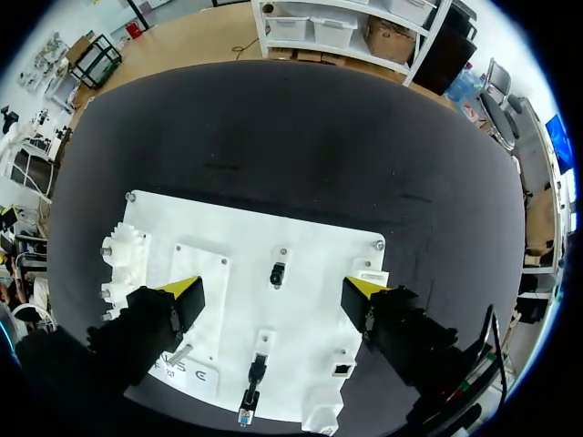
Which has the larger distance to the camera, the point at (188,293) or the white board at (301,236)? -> The white board at (301,236).
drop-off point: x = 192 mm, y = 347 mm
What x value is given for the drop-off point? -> 192 mm
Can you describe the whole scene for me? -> A wide-angle view looks down on a dark table holding a large white panel with several fittings and connectors on it. Two black gripper parts with yellow patches reach in from the lower left and lower right. Around the table is a cluttered room with storage, a chair and assorted equipment.
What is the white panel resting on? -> A dark table top.
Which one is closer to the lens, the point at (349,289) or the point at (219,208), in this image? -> The point at (349,289).
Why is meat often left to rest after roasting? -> Resting lets the juices settle so that less is lost when the meat is cut.
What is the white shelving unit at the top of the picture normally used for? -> It is normally used for storing things such as bins and boxes.
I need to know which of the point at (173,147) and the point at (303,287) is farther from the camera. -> The point at (173,147).
